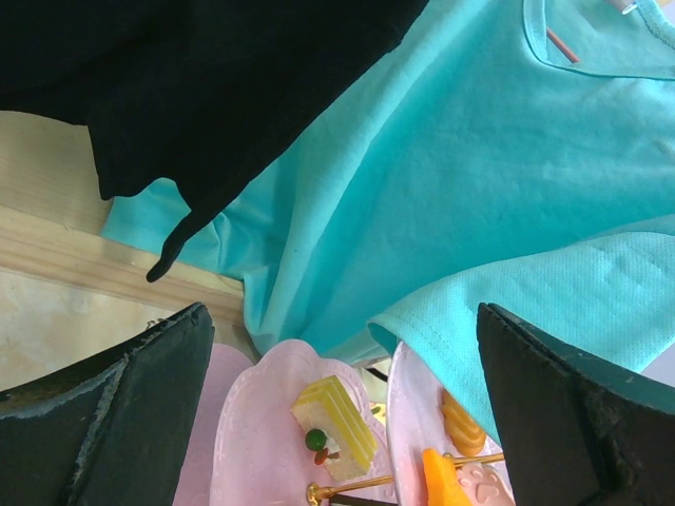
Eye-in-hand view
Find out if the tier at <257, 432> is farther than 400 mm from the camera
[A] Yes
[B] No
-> [B] No
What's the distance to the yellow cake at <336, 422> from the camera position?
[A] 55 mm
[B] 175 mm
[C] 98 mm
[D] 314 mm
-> [D] 314 mm
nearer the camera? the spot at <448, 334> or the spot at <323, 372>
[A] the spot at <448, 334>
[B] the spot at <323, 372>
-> [A] the spot at <448, 334>
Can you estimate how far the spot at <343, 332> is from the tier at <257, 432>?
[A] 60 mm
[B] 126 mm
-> [B] 126 mm
